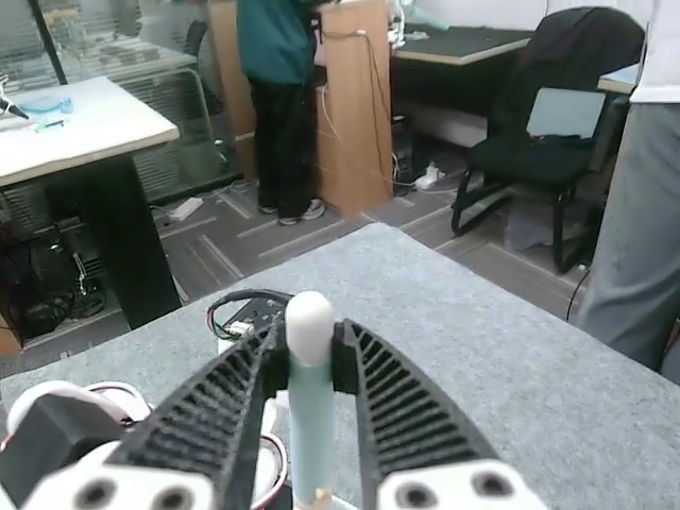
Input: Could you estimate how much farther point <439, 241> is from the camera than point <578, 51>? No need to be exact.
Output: 0.3 m
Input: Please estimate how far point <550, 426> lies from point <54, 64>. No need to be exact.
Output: 2.1 m
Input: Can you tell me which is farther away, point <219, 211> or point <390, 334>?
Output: point <219, 211>
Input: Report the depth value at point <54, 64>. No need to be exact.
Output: 1.9 m
